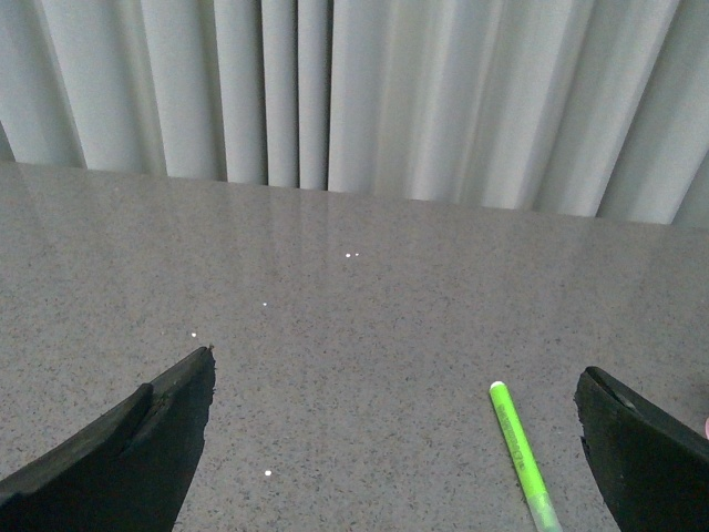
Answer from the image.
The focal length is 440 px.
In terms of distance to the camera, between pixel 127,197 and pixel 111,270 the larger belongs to pixel 127,197.
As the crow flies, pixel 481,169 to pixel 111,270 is 53.0 centimeters.
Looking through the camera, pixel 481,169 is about 68.2 centimeters away.
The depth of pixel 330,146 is 65.7 centimeters.
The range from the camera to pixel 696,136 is 60.3 centimeters.
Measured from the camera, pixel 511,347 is 42.1 centimeters away.
